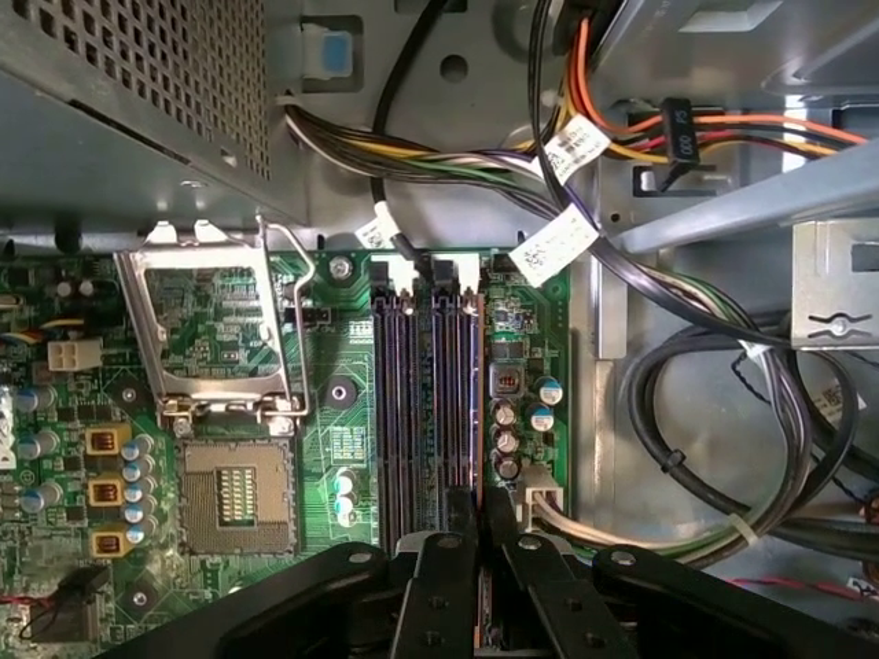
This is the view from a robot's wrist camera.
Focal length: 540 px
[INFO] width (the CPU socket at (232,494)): 4.1 cm
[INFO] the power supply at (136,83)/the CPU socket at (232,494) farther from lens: The CPU socket
